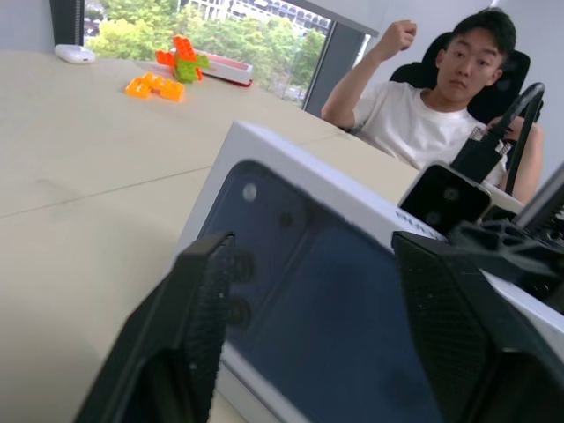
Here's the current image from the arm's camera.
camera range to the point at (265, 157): 14.3 centimeters
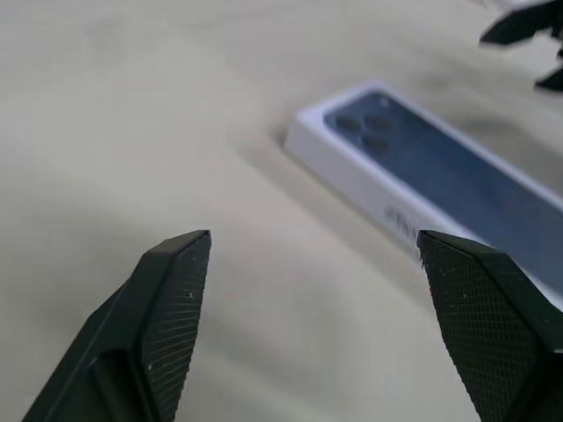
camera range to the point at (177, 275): 7.4 centimeters
